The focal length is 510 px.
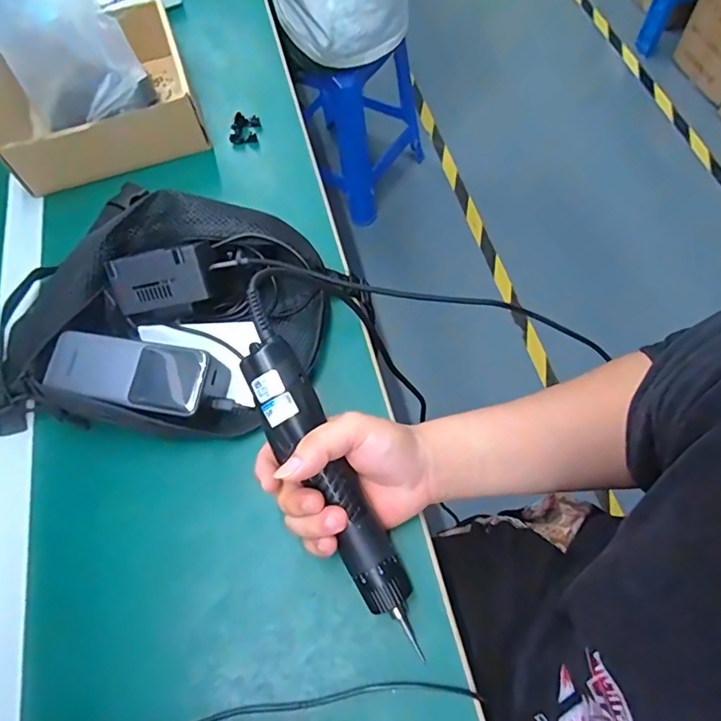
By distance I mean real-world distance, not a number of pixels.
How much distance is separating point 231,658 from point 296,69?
116.7 centimetres

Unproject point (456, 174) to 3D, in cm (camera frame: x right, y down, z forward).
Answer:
(28.9, -55.7, 150.1)

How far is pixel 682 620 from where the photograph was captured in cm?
23.3

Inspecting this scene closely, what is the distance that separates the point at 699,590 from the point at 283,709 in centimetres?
26.6

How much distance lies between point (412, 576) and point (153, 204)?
0.379 meters

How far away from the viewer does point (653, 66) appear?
1712 millimetres

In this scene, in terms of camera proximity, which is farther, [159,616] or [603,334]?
[603,334]

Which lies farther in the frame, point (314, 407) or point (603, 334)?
point (603, 334)

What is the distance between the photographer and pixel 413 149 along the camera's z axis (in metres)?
1.552

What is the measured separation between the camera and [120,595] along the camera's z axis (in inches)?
15.22

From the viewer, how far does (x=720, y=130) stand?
150.0 centimetres

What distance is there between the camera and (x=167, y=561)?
1.313ft

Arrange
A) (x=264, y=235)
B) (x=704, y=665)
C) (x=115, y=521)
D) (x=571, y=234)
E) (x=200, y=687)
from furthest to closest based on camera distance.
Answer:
(x=571, y=234) → (x=264, y=235) → (x=115, y=521) → (x=200, y=687) → (x=704, y=665)

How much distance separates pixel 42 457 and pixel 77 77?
41.3 cm

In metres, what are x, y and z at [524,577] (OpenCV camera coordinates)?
(0.162, 0.214, 0.496)

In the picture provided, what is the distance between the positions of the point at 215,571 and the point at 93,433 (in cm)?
15.6

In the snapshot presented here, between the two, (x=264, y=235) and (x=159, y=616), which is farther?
(x=264, y=235)

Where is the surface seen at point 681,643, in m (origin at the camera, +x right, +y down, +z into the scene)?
(0.150, 0.132, 0.231)

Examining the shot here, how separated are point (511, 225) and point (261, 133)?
0.931 m

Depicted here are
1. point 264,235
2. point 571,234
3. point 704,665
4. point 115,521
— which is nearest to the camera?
point 704,665

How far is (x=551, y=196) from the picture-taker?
1.285 m

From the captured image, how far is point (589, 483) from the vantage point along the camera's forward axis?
39.5 cm

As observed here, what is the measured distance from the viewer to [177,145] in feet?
1.887
